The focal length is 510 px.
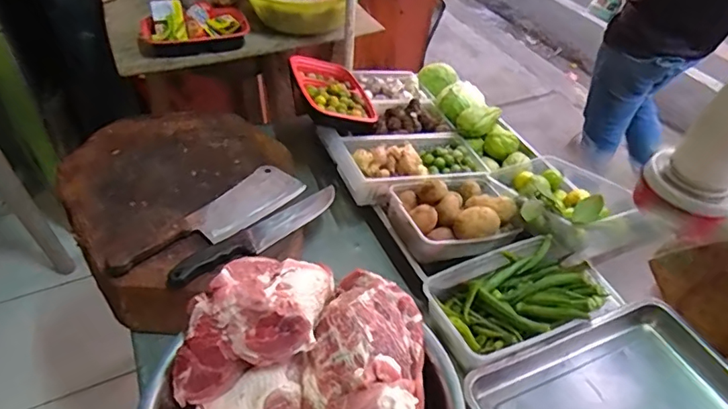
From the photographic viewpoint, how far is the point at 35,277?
5.117ft

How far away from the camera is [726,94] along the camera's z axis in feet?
1.33

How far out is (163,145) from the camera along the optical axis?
952 mm

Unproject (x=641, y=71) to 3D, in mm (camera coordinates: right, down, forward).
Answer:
(847, -408, 1566)

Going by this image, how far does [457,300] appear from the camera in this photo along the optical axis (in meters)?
0.82

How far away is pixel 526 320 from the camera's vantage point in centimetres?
78.8

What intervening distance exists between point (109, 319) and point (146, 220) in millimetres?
932

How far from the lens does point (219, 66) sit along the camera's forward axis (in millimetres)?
1148

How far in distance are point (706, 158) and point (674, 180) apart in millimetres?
35

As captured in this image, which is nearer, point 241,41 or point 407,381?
point 407,381

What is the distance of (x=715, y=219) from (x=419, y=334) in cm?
35.1

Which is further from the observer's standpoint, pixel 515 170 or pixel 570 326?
pixel 515 170

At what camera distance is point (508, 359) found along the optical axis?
0.74 metres

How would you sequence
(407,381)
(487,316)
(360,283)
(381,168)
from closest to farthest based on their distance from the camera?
(407,381), (360,283), (487,316), (381,168)

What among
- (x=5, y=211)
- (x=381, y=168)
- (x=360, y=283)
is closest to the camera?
(x=360, y=283)

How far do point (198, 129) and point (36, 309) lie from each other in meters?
0.98

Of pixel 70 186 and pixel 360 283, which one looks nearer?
pixel 360 283

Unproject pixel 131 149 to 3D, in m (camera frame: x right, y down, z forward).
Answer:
(-0.422, -0.099, 0.929)

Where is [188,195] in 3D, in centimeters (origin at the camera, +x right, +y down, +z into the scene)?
(-29.5, -1.5, 85.9)

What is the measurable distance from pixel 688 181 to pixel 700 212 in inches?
1.13

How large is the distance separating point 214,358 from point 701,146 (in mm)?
551

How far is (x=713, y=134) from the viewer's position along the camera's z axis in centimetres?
42.2

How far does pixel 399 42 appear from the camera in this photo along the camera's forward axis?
70.95 inches
